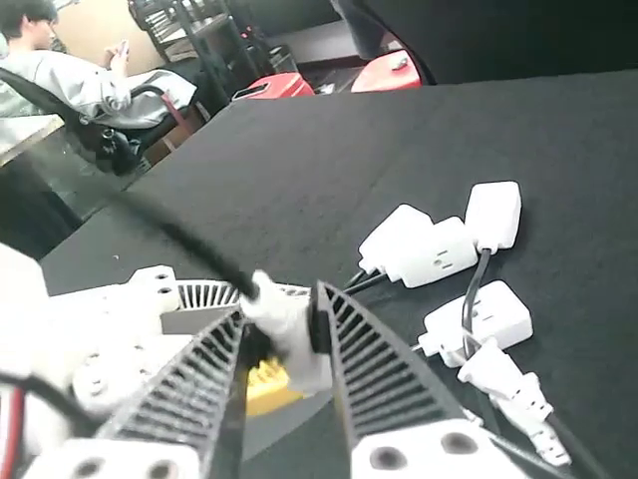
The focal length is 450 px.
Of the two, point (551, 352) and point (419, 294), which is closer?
point (551, 352)

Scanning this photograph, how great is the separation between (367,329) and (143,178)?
553 mm

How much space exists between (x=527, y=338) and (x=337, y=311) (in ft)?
0.511

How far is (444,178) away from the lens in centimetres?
34.8

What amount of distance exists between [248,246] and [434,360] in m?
0.198

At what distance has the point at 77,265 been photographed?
491 mm

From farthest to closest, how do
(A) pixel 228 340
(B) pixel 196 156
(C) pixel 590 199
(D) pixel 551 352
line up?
(B) pixel 196 156
(C) pixel 590 199
(D) pixel 551 352
(A) pixel 228 340

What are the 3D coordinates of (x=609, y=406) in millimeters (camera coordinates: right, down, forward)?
(128, 75, 195)

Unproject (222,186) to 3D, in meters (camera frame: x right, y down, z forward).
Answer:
(-0.098, -0.050, 0.490)

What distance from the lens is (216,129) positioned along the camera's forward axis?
0.616 meters

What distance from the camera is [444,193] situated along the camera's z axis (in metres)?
0.336

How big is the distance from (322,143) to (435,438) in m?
0.411

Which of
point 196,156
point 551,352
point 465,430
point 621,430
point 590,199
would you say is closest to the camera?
point 465,430

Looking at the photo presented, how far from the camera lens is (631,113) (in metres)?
0.313

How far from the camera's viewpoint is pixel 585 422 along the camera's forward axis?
195 millimetres

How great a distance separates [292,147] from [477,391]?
33.3 cm

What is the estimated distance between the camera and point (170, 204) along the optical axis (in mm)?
507

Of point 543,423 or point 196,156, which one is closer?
point 543,423

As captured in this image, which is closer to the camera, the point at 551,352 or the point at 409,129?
the point at 551,352

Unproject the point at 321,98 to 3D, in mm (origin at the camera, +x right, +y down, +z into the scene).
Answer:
(10, -162, 547)

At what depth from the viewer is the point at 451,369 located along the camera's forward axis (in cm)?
23.6

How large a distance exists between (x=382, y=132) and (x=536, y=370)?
272mm

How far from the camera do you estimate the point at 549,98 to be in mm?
362
